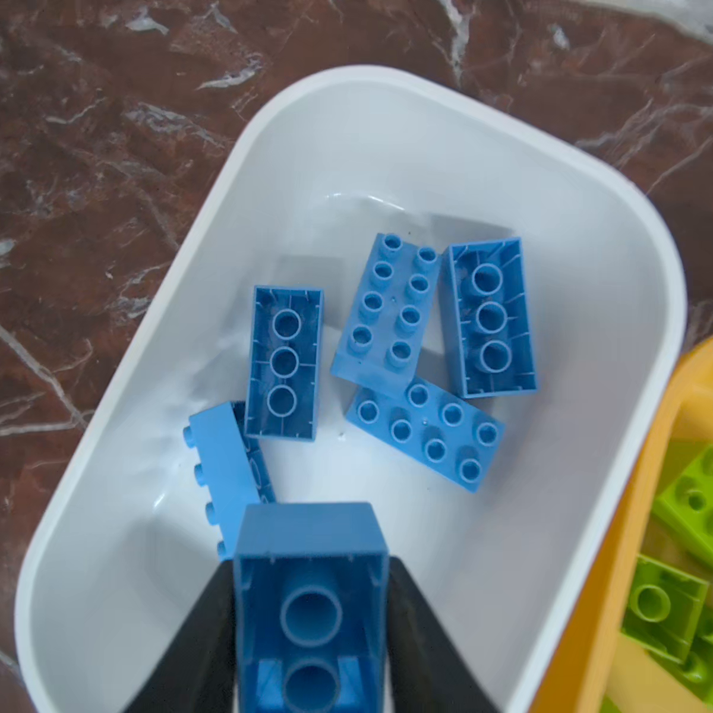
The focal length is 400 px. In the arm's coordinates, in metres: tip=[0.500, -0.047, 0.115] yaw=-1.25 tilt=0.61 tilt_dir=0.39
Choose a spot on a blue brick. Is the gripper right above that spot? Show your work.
Blue brick: at (310, 558)
Spot straight below the gripper: (307, 586)
Gap right in the picture ≈ 0.001 m
Gap up in the picture ≈ 0.010 m
Picture right, in the arm's axes = (cos(yaw), sin(yaw)) = (cos(-1.25), sin(-1.25)) = (0.315, -0.949)
Picture up, in the arm's axes = (-sin(yaw), cos(yaw)) = (0.949, 0.315)
Move = gap right × picture right + gap up × picture up = 0.001 × (0.315, -0.949) + 0.010 × (0.949, 0.315) = (0.010, 0.002) m
Goal = tip + move = (0.500, -0.047) + (0.010, 0.002) = (0.510, -0.045) m
Length of the move = √(0.010² + 0.002²) = 0.010 m
Lined up (within 0.02 m)? 0.010 < 0.02, so yes
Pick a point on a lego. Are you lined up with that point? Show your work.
Lego: at (485, 315)
Spot straight below the gripper: (307, 586)
Gap right in the picture ≈ 0.078 m
Gap up in the picture ≈ 0.078 m
Picture right, in the arm's axes = (cos(yaw), sin(yaw)) = (cos(-1.25), sin(-1.25)) = (0.315, -0.949)
Picture up, in the arm's axes = (-sin(yaw), cos(yaw)) = (0.949, 0.315)
Move = gap right × picture right + gap up × picture up = 0.078 × (0.315, -0.949) + 0.078 × (0.949, 0.315) = (0.099, -0.049) m
Goal = tip + move = (0.500, -0.047) + (0.099, -0.049) = (0.599, -0.096) m
Length of the move = √(0.099² + (-0.049)²) = 0.110 m
Lined up (within 0.02 m)? 0.110 ≥ 0.02, so no
